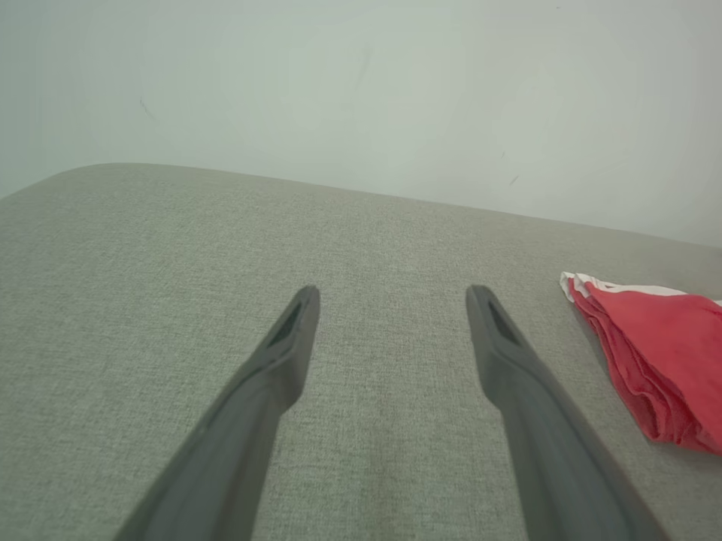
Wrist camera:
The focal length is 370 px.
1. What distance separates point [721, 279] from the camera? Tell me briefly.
Depth: 368 mm.
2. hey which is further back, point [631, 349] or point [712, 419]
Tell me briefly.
Point [631, 349], I'd say.
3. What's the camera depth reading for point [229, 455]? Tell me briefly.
62 mm, roughly.
